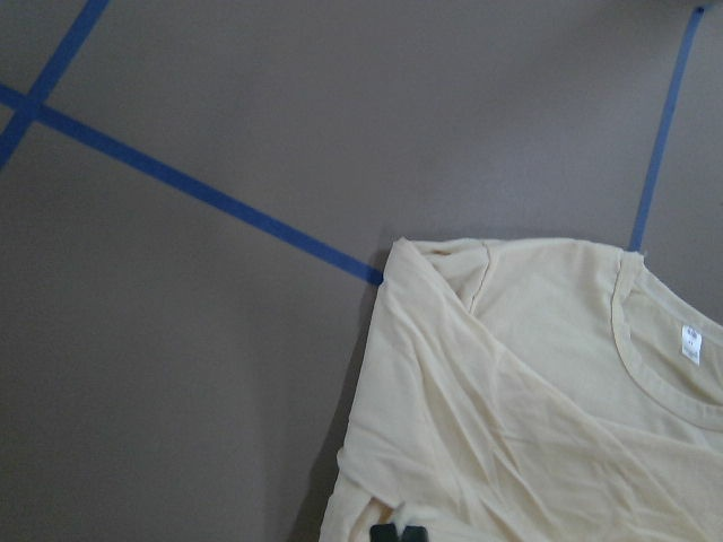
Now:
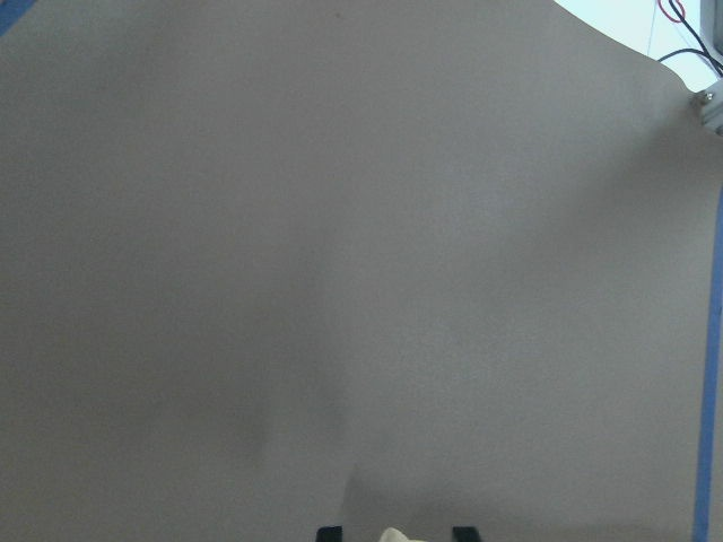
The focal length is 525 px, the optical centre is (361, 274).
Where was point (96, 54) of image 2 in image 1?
out of view
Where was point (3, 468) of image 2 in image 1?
[220, 153]
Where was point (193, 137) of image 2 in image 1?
out of view
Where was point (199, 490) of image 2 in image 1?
[323, 177]
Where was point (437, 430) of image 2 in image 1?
[461, 163]
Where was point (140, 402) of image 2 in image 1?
[287, 127]
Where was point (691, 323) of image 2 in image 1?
[648, 116]
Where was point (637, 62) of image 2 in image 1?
out of view
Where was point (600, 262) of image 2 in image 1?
[583, 68]
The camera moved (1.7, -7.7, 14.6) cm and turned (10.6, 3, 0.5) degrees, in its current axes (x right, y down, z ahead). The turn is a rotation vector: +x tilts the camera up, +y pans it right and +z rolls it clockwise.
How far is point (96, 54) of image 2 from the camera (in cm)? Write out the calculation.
In image 1: out of view, so can't triangulate
Depth by eye ≈ 23.0 cm
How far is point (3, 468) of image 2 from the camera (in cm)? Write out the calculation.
In image 1: (220, 153)
Lens distortion: small
Corrected for the turn = (220, 153) rotated by (-10.6, -3, -0.5) degrees = (193, 252)
Parallax in y = 252 - 468 = -216 px
Pixels from centre = 252 - 274 = -22 px
Depth = (focal length * move down - pixels from centre * move ahead) / parallax = (525 * (-7.7) - (-22) * 14.6) / (-216) = (-4042.5 - (-321.2)) / (-216) = -3721.3 / (-216) = 17.2 cm
